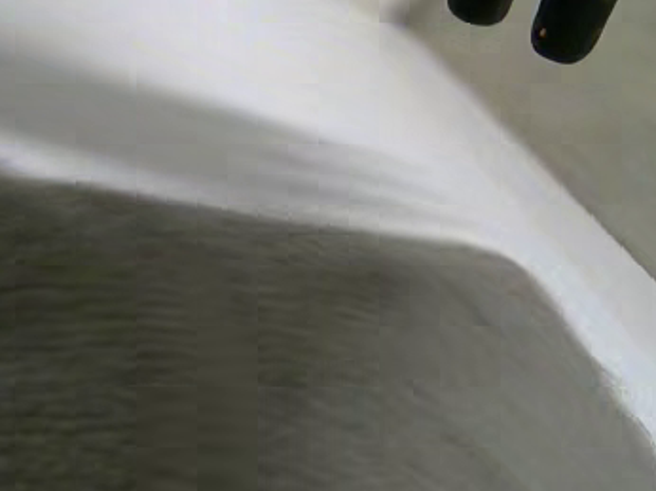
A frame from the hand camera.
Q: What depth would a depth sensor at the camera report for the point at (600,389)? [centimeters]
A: 43 cm
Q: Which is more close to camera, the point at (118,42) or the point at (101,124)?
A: the point at (101,124)
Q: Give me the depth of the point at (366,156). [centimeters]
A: 49 cm
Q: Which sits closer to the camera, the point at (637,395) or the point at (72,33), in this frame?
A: the point at (72,33)
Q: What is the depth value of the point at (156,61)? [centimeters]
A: 41 cm
